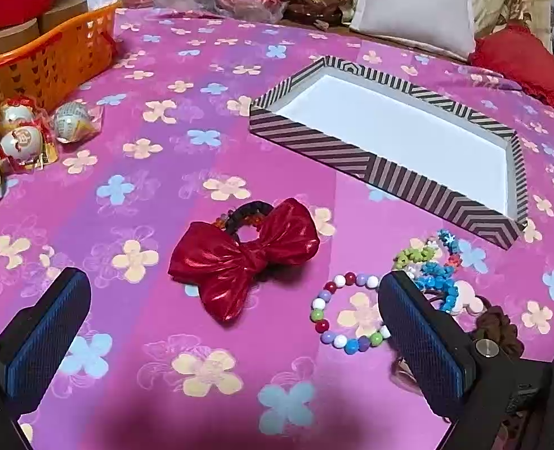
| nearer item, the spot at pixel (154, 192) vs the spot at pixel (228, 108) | The spot at pixel (154, 192). |
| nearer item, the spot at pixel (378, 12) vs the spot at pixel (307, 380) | The spot at pixel (307, 380). |
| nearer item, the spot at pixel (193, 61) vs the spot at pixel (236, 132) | The spot at pixel (236, 132). |
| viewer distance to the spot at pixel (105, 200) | 302mm. |
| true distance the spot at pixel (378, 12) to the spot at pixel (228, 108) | 727mm. |
